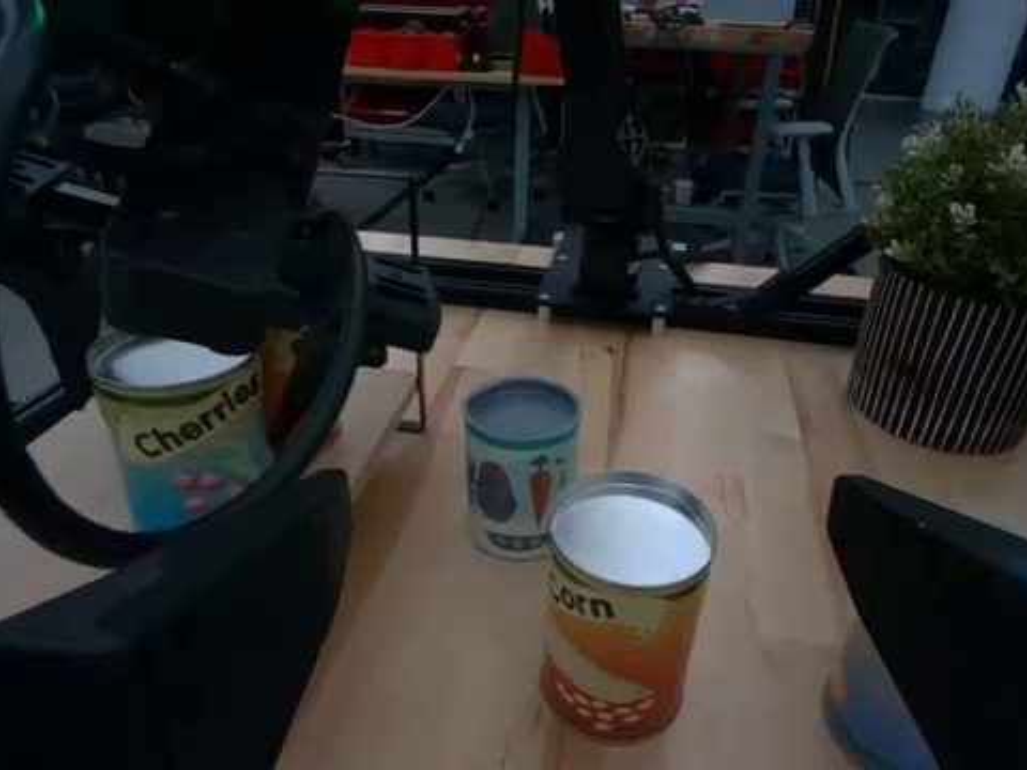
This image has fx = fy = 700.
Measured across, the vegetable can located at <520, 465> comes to 0.059m.
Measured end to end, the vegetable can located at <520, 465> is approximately 0.103m.
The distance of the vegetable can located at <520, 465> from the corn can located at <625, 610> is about 0.116m.
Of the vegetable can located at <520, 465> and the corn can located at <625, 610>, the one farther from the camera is the vegetable can.
